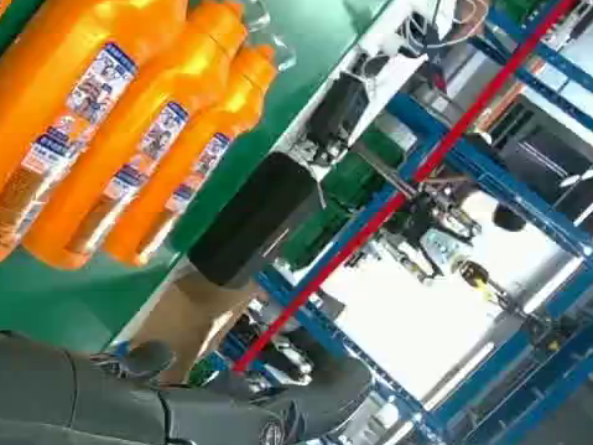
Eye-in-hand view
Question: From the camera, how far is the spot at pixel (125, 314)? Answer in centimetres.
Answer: roughly 93.3 centimetres

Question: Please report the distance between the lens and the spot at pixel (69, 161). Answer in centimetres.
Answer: roughly 36.1 centimetres

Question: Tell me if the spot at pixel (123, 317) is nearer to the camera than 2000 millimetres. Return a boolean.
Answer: true

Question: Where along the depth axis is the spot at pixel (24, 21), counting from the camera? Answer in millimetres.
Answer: roughly 339 millimetres

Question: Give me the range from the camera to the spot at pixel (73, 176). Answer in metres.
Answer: roughly 0.417 metres

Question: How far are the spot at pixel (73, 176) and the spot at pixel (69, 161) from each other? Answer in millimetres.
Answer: roughly 60 millimetres

